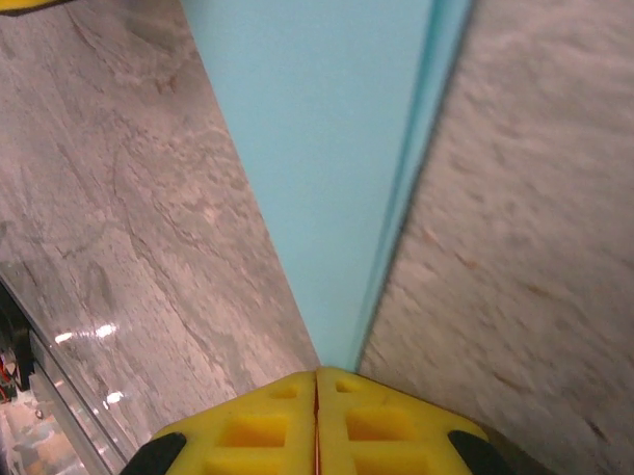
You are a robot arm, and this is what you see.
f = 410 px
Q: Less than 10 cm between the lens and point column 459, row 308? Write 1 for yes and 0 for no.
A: 1
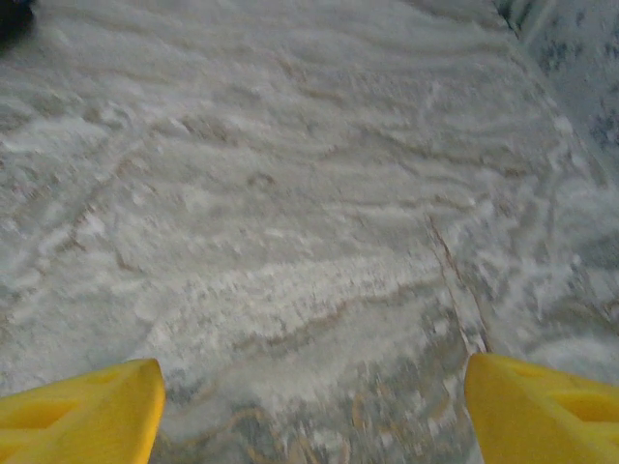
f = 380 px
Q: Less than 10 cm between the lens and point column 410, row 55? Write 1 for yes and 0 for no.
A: 0
